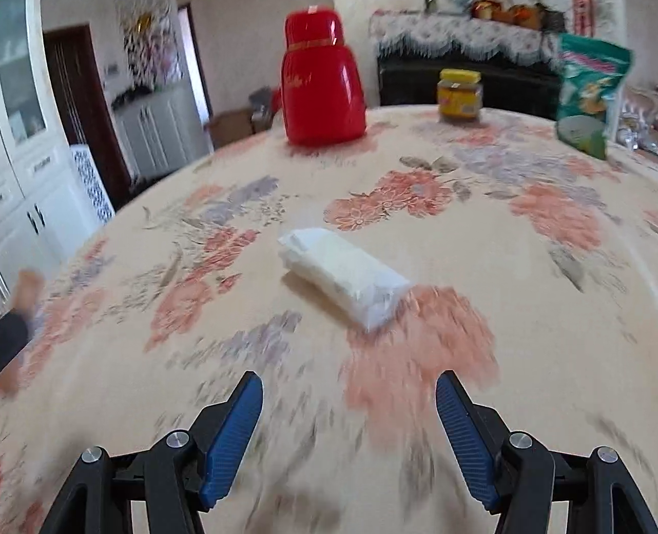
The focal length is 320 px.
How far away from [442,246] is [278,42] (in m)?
3.921

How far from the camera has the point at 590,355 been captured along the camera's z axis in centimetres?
14.0

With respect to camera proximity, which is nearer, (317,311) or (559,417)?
(559,417)

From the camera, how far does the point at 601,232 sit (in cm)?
23.4

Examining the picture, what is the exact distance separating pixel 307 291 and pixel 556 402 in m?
0.174

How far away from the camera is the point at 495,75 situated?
1.630 meters

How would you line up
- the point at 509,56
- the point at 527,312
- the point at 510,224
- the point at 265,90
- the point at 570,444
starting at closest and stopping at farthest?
the point at 570,444, the point at 527,312, the point at 510,224, the point at 509,56, the point at 265,90

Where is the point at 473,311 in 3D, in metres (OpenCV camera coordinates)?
(0.092, 0.027, 0.185)

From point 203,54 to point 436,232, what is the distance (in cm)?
428.2

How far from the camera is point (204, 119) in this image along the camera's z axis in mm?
3579

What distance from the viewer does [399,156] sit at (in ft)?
1.340

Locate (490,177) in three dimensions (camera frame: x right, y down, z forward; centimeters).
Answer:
(19.3, -11.3, 33.7)

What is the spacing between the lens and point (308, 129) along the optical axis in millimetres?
468

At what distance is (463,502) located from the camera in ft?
0.326

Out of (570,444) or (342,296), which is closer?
(570,444)

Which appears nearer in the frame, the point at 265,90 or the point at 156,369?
the point at 156,369

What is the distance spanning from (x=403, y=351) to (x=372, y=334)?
0.022 m

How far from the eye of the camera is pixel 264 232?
291 mm

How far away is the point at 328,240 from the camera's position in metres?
0.221

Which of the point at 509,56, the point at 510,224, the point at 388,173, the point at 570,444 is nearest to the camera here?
the point at 570,444

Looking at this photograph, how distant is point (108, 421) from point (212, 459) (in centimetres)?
14.7

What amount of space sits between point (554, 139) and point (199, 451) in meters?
0.695

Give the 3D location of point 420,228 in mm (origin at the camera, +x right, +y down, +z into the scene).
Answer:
(78, -35, 265)
